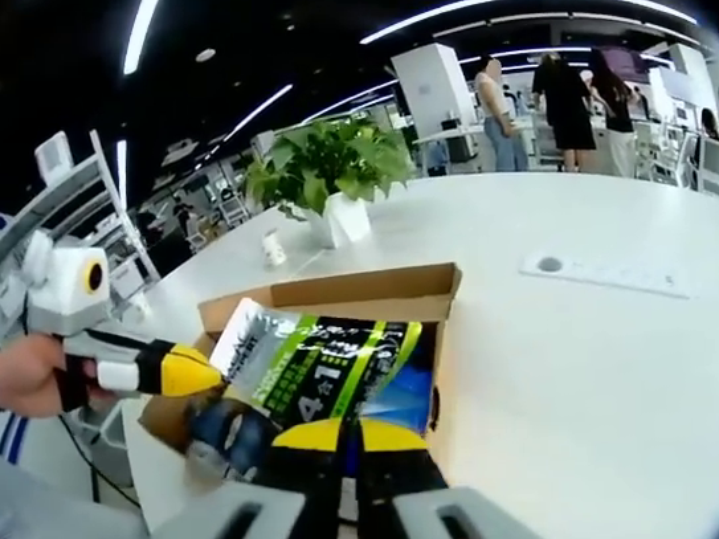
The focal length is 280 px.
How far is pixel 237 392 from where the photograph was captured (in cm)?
16.1

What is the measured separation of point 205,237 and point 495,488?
530.7 cm

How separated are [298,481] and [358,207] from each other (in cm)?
61.9

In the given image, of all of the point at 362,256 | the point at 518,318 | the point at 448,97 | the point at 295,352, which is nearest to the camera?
the point at 295,352

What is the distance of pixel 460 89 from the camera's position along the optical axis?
14.390 feet

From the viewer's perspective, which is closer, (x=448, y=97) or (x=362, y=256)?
(x=362, y=256)

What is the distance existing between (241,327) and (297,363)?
0.076 meters

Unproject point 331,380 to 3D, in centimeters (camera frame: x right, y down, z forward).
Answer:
(-1.4, 5.7, 13.3)

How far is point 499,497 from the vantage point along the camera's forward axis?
131mm

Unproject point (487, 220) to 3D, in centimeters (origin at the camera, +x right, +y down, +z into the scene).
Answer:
(27.0, -10.6, 53.7)

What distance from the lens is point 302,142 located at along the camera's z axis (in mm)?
475

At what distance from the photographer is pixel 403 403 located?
17.9 centimetres

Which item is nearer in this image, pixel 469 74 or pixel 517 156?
pixel 517 156

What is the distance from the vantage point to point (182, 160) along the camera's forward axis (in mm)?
4939

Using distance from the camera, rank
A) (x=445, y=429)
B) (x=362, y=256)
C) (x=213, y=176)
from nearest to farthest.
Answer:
(x=445, y=429)
(x=362, y=256)
(x=213, y=176)

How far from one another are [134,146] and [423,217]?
5113mm

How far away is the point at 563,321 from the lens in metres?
0.250

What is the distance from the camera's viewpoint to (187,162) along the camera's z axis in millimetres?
5021

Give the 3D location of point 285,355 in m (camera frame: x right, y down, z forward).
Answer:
(-0.045, 0.052, 0.159)

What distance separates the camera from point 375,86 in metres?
5.166

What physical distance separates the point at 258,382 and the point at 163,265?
251.3 centimetres

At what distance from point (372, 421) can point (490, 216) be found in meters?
0.559

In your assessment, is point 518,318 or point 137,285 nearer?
point 518,318
